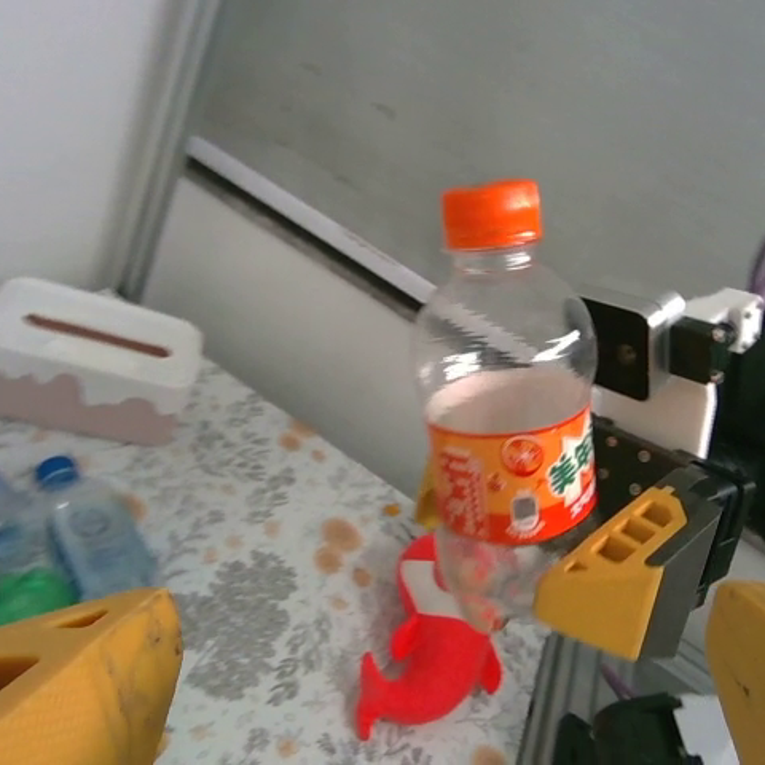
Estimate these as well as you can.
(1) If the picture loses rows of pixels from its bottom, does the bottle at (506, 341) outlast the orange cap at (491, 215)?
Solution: no
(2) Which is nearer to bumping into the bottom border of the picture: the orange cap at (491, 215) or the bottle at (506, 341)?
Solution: the bottle
